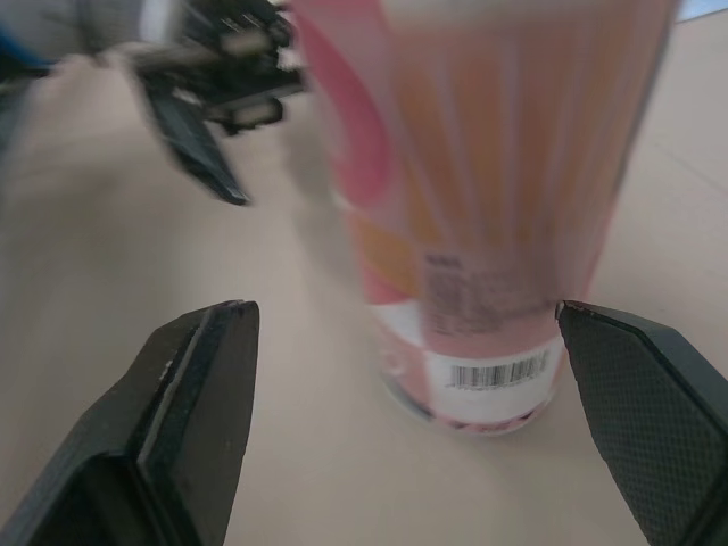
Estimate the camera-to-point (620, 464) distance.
Approx. 7.6 cm
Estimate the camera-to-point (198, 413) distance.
Approx. 6.2 cm
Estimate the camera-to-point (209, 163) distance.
Approx. 18.3 cm
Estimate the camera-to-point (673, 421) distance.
Approx. 6.4 cm
